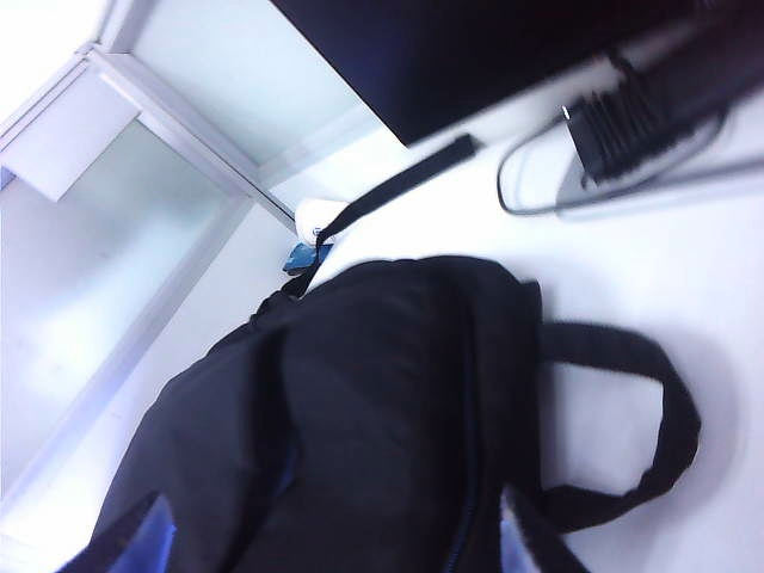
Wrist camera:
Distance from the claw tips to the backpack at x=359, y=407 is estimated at 22.6 cm.
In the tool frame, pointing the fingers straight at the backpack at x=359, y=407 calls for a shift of 1.2 cm to the left and 14.6 cm down.
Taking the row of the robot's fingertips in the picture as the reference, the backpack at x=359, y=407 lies above it.
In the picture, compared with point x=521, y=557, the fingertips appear higher.
